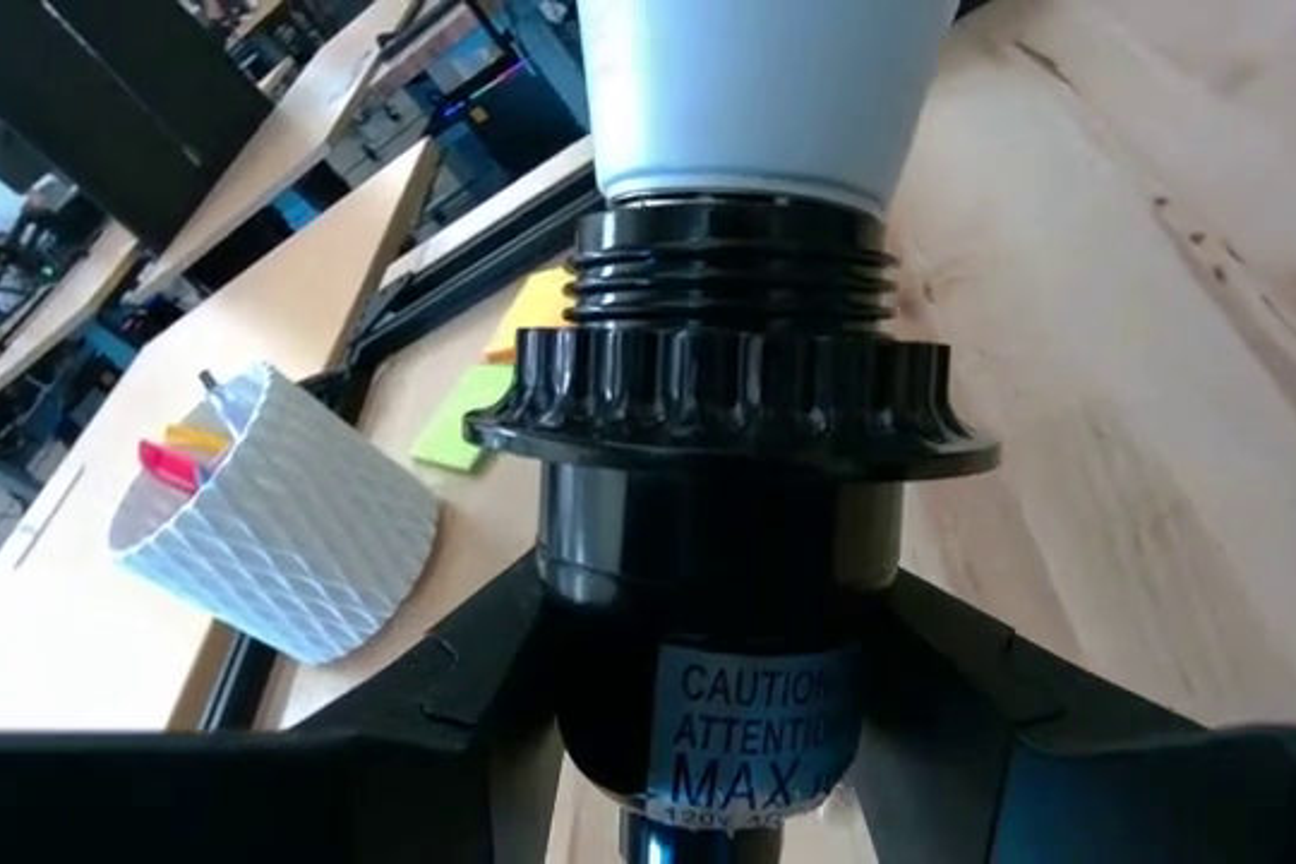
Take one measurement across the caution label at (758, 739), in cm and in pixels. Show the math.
Actual size ≈ 2.1 cm
Endpoints: (653, 737), (854, 742)
Apparent size = √((854 − 653)² + (742 − 737)²) = 201 px
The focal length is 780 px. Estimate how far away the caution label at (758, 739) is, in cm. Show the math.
Depth = focal length × actual size ÷ apparent size = 780 × 2.1 ÷ 201 = 8.1 cm
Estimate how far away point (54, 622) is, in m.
0.795
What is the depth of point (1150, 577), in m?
0.219
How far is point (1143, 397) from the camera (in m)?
0.253
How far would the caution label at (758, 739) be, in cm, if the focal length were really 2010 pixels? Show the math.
Depth = focal length × actual size ÷ apparent size = 2010 × 2.1 ÷ 201 = 21.0 cm
